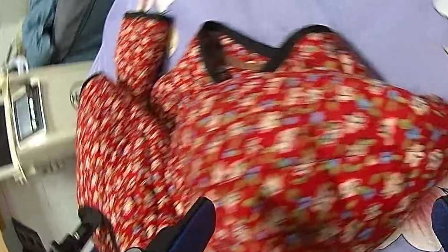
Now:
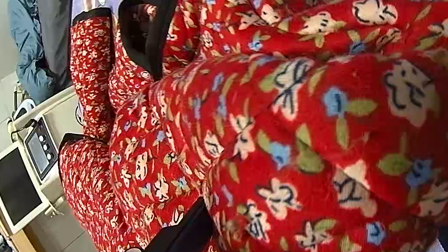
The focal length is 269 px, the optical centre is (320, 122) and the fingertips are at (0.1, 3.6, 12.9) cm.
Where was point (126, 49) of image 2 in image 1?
[206, 67]
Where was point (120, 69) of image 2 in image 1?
[183, 79]
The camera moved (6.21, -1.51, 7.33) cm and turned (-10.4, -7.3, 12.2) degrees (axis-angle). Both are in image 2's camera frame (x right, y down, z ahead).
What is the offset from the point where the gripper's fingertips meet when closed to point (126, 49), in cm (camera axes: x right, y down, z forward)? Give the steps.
In image 1: (206, 67)
Lens distortion: too large to triangulate
Depth ≈ 18.2 cm
Right of the camera ≈ -16.8 cm
Down from the camera ≈ -6.3 cm
From the fingertips = (right, down, depth) − fingertips = (-16.8, -6.3, 18.2) − (0.1, 3.6, 12.9) = (-16.9, -9.9, 5.3) cm
Between the fingers? no
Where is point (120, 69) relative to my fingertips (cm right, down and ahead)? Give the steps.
In image 1: (183, 79)
Lens distortion: too large to triangulate
Depth ≈ 21.5 cm
Right of the camera ≈ -20.5 cm
Down from the camera ≈ -5.5 cm
From the fingertips = (right, down, depth) − fingertips = (-20.5, -5.5, 21.5) − (0.1, 3.6, 12.9) = (-20.6, -9.1, 8.6) cm
Between the fingers? no
